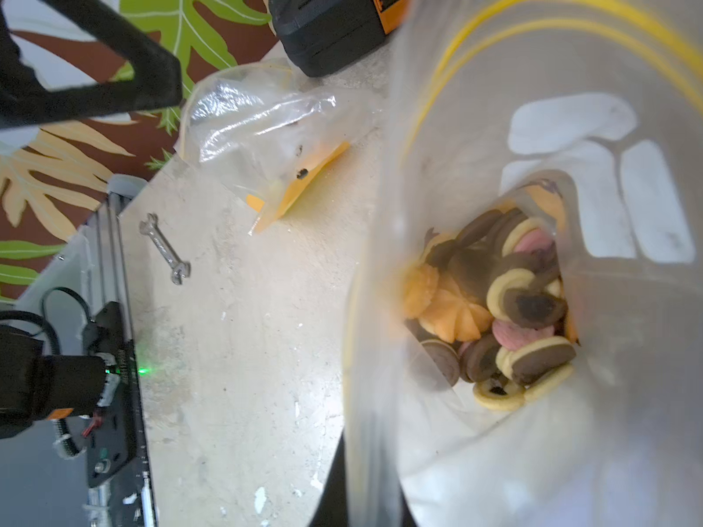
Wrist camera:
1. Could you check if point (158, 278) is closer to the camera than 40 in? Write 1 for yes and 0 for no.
1
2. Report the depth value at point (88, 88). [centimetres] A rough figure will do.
Around 11 cm.
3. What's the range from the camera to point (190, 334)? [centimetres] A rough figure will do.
34 cm from the camera.
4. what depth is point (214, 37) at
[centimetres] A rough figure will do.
Estimated at 44 cm.
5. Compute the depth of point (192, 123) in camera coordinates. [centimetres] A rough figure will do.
About 31 cm.
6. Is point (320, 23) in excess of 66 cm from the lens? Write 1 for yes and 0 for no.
0
